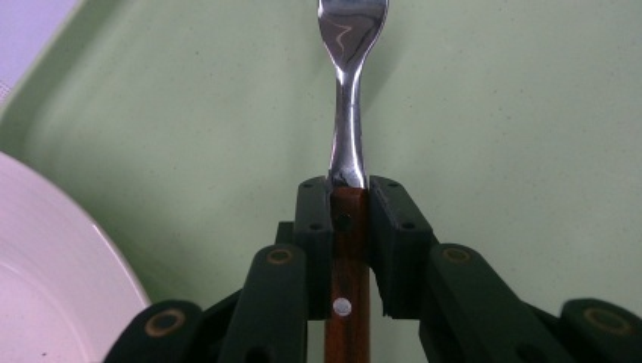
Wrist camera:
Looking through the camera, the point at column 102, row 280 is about 111 mm away.
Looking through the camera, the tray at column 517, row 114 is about 141 mm away.
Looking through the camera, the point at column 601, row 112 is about 141 mm away.
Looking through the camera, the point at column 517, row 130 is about 140 mm away.
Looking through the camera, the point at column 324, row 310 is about 77 mm away.
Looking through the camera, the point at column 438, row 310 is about 65 mm away.
